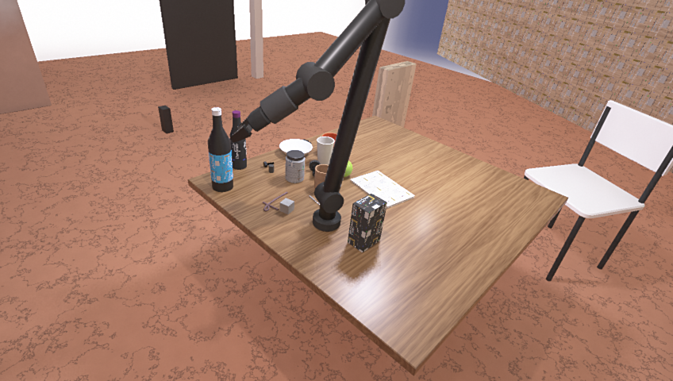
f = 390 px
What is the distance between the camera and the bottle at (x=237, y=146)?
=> Approximately 1.5 m
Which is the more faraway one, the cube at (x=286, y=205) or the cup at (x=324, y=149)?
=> The cup
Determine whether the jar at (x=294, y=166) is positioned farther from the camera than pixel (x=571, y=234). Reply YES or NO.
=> NO
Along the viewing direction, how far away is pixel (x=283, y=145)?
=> Approximately 1.7 m
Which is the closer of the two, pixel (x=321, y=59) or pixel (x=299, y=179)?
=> Pixel (x=321, y=59)
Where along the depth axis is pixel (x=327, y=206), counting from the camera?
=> Approximately 1.2 m
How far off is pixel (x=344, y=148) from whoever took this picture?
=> Approximately 1.1 m
